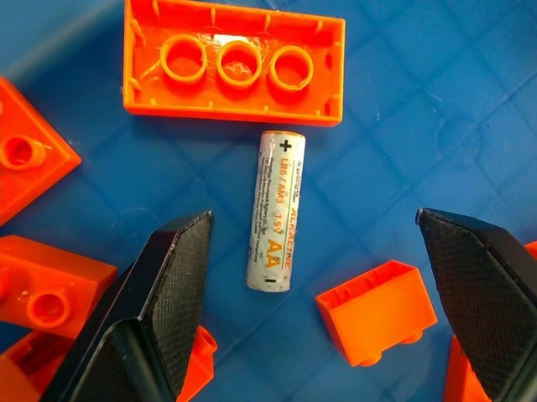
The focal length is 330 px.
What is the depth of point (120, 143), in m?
0.10
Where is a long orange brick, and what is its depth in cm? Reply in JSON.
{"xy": [234, 62], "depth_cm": 9.8}
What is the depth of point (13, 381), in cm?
8.5
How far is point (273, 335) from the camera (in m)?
0.12
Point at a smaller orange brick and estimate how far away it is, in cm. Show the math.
Position in the image: (376, 311)
Edge pixels: (360, 275), (395, 344)
Apparent size = sqrt((395 - 360)^2 + (344 - 275)^2) = 77 px
Real size ≈ 2.5 cm
Depth = focal length * real size / apparent size = 330 * 2.5 / 77 = 10.7 cm
